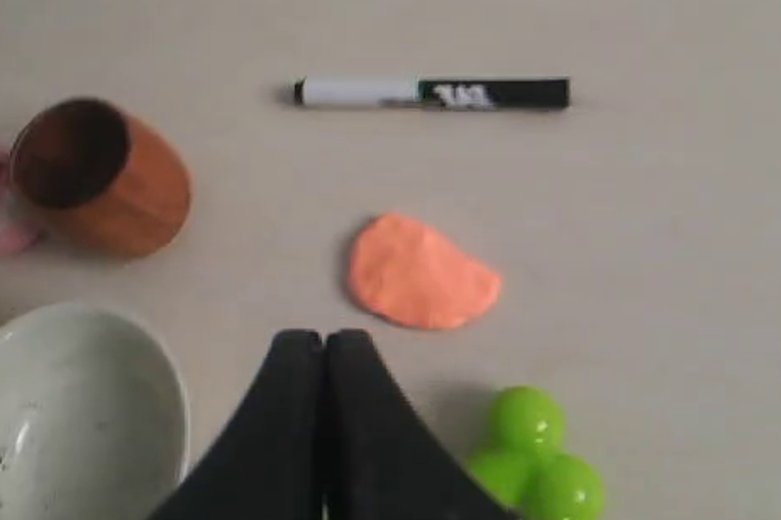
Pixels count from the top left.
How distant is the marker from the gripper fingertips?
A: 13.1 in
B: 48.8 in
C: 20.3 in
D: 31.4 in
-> A: 13.1 in
